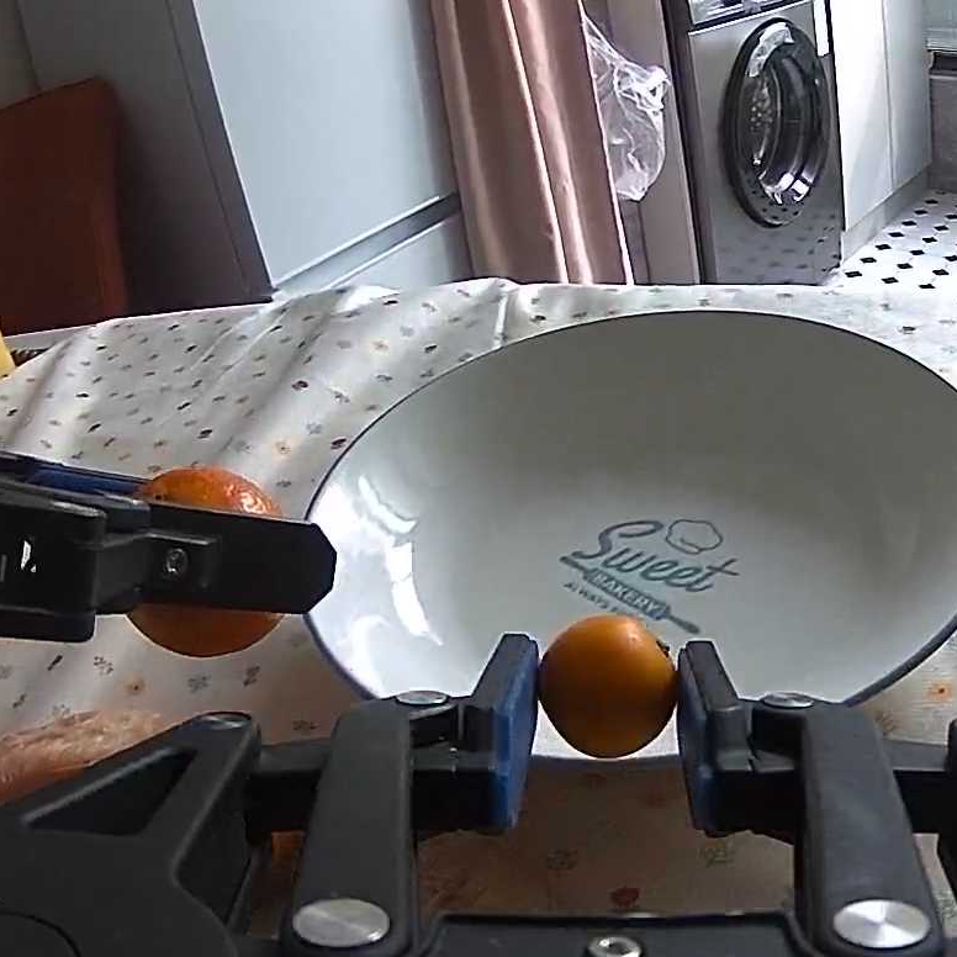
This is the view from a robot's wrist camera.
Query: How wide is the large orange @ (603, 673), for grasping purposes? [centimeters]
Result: 1.9 cm
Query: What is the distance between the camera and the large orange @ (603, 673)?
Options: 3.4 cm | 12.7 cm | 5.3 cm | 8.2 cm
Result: 12.7 cm
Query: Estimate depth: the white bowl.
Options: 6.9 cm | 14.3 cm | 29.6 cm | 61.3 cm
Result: 29.6 cm
